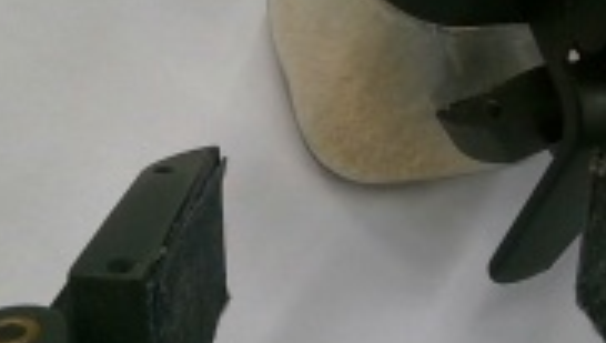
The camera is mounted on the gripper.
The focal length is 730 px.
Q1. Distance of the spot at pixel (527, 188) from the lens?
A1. In this image, the depth of the spot at pixel (527, 188) is roughly 7.7 in.

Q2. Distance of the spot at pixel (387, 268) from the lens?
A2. In this image, the depth of the spot at pixel (387, 268) is roughly 7.0 in.

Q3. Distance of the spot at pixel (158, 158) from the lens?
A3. In this image, the depth of the spot at pixel (158, 158) is roughly 7.1 in.

